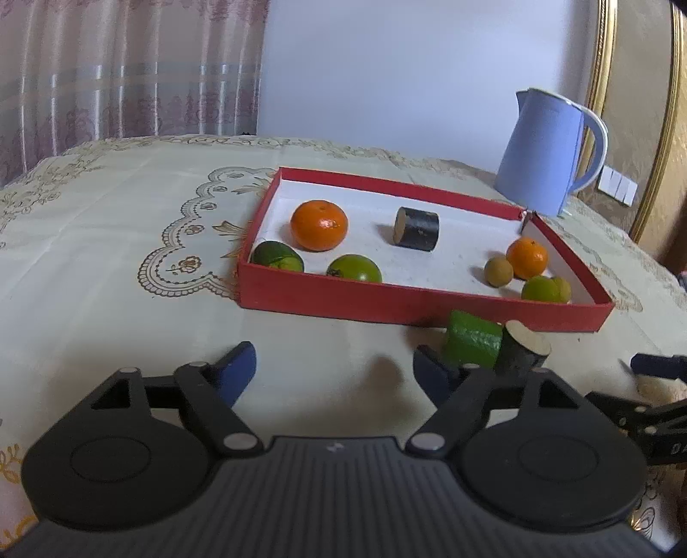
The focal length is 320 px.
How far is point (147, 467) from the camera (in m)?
0.046
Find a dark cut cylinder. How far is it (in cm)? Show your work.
Position in the image: (417, 228)
Edge pixels: (394, 225), (439, 234)
Size in pixels = √((439 − 394)² + (234 − 225)²) = 46 px
True size ≈ 4.1 cm
Distance = focal length × true size ÷ size in pixels = 320 × 4.1 ÷ 46 = 28.5 cm
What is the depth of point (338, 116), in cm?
112.7
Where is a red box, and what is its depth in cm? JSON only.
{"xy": [387, 306], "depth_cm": 18.6}
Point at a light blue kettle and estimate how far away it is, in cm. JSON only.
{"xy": [541, 155], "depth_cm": 46.2}
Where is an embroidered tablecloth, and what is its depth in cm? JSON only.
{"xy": [107, 258], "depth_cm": 20.7}
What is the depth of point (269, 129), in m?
1.231
